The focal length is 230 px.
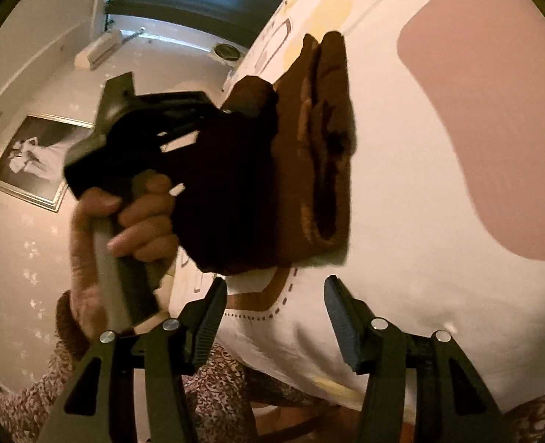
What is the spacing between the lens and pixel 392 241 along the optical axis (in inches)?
3.91

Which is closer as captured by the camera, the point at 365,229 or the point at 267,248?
the point at 365,229

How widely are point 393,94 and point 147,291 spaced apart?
0.20 metres

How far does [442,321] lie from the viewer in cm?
6.4

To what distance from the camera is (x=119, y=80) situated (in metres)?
0.14

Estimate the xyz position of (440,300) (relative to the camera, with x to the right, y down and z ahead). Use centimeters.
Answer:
(6.7, 3.1, 6.8)

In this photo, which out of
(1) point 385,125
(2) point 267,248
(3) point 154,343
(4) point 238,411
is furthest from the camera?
(4) point 238,411

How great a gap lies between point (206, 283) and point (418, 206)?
435 mm

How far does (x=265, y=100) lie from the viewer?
233 mm

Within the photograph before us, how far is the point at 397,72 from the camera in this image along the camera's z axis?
0.11 meters

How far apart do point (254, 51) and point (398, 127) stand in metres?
1.18

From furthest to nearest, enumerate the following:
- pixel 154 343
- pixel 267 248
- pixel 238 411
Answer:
pixel 238 411
pixel 267 248
pixel 154 343

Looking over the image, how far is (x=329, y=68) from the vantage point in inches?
6.79

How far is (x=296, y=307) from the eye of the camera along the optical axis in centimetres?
15.8

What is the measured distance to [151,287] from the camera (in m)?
0.13

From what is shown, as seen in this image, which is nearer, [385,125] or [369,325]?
[369,325]

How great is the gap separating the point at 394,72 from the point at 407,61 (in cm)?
1.3

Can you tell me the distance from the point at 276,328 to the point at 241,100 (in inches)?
8.94

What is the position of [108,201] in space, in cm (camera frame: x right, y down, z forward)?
(-11.3, -1.4, 12.6)

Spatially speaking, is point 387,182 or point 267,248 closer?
point 387,182

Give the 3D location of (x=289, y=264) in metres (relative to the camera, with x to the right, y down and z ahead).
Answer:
(0.013, 0.034, 0.176)

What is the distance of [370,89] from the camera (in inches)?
5.30

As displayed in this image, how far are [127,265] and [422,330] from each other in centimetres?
16.6
